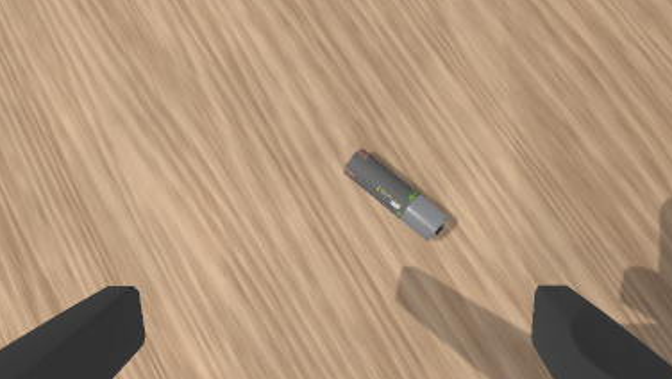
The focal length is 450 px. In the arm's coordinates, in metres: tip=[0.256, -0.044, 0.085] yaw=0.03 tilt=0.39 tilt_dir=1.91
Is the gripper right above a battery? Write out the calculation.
Battery: at (395, 193)
Where the gripper would land: (385, 281)
Offset right in the picture ≈ 0.006 m
Offset up in the picture ≈ 0.039 m
Picture right, in the arm's axes = (cos(yaw), sin(yaw)) = (cos(0.03), sin(0.03)) = (1.000, 0.030)
Picture up, in the arm's axes = (-sin(yaw), cos(yaw)) = (-0.030, 1.000)
Move = offset right × picture right + offset up × picture up = 0.006 × (1.000, 0.030) + 0.039 × (-0.030, 1.000) = (0.005, 0.039) m
Goal = tip + move = (0.256, -0.044) + (0.005, 0.039) = (0.261, -0.005) m
Distance to move = √(0.005² + 0.039²) = 0.039 m
Lined up (within 0.02 m)? 0.039 ≥ 0.02, so no
